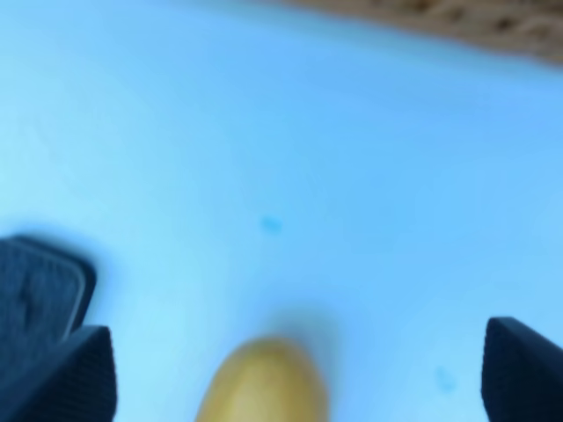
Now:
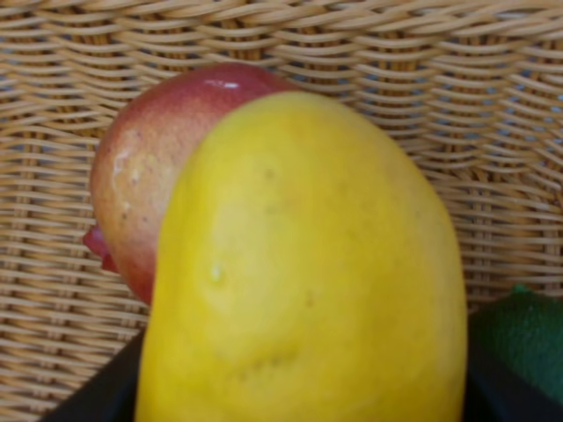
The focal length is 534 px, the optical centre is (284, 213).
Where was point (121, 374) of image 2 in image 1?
on the gripper
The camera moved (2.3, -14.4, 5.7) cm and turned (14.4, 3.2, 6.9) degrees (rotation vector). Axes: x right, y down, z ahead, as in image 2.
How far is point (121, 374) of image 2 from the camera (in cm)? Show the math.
Match in image 1: it moves with the camera, so can't triangulate
Depth ≈ 9.4 cm
